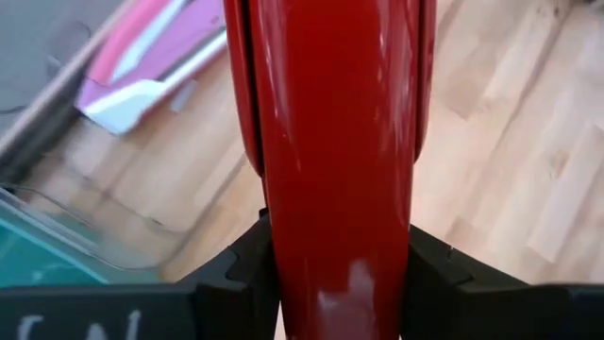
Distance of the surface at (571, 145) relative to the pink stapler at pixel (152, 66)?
49.2 centimeters.
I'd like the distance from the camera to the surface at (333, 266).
7.2 centimeters.
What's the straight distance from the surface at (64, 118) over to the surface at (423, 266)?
33.3 centimeters.
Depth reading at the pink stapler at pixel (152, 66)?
26.7 centimeters.
